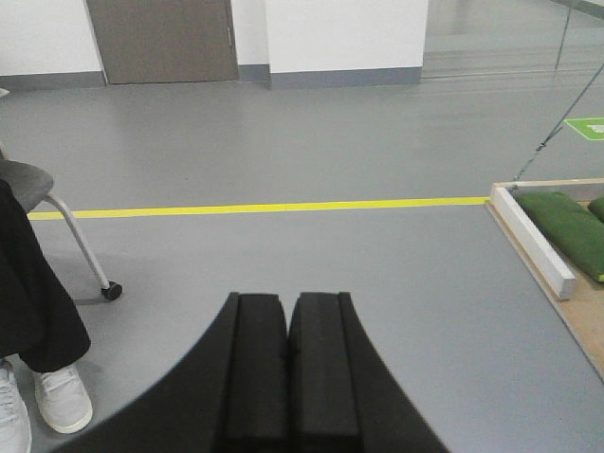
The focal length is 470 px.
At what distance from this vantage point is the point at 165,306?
139.0 centimetres

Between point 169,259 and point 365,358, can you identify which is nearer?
point 365,358

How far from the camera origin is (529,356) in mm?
1202

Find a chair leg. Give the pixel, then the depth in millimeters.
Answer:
[85, 249], 1325 millimeters

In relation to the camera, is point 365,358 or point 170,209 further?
point 170,209

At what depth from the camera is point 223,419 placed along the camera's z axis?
82 millimetres

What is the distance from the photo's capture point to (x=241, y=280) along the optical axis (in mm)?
1469

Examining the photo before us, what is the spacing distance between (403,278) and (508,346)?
1.133ft

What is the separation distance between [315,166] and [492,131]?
0.940 meters

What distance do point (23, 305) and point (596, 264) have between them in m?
1.467

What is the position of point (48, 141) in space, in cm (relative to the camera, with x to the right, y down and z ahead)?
(-134.1, -45.0, 244.1)

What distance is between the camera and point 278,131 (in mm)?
2443

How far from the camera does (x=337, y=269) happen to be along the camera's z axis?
1496mm

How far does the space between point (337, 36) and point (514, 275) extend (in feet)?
6.316

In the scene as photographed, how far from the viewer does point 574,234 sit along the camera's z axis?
1459mm

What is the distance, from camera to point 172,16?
9.661ft

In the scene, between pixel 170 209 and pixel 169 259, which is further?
pixel 170 209

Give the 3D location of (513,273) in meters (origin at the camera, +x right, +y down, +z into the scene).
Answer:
(0.643, 0.142, 1.455)
